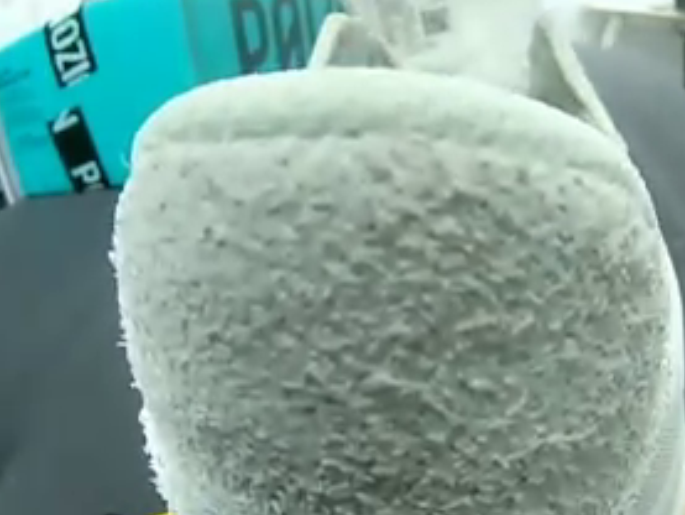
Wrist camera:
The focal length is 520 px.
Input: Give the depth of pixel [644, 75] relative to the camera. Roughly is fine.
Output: Somewhere near 56 cm.
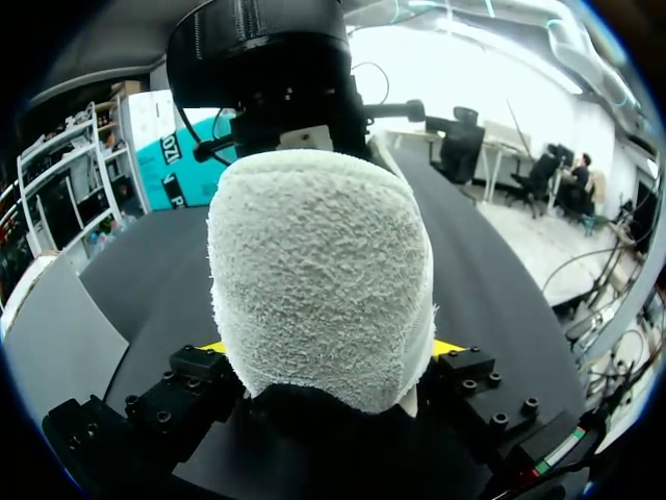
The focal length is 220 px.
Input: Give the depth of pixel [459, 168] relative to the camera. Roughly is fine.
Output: Somewhere near 183 cm.
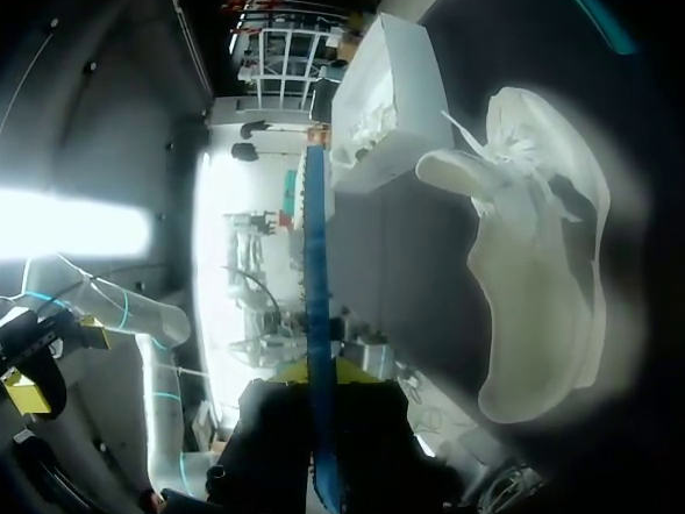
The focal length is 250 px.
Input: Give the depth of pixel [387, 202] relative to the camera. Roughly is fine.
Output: Somewhere near 54 cm.
